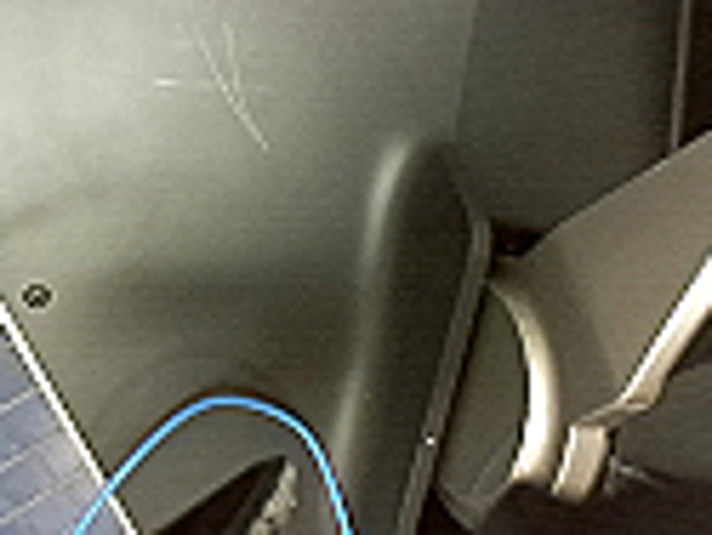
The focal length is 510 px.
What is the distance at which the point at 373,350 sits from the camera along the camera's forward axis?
0.812 feet

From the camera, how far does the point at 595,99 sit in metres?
0.331

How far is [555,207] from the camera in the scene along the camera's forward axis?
12.61 inches

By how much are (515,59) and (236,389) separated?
9.69 inches

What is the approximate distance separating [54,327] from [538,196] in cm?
26.8

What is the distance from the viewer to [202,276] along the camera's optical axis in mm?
227

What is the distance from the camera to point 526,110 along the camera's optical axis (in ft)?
1.022

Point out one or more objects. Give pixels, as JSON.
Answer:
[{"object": "blue cable", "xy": [224, 401]}]

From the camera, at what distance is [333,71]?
24.1cm

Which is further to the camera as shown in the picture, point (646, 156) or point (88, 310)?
point (646, 156)

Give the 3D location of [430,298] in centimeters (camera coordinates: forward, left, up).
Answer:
(23.6, -3.4, -1.5)

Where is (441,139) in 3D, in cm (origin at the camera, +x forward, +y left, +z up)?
(26.1, -4.3, 6.5)

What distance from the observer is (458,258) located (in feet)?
0.749

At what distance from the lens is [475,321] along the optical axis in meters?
0.234

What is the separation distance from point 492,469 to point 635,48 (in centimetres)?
29.3

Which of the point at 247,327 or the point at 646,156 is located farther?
the point at 646,156

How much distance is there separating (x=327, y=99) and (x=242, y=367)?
0.431 ft
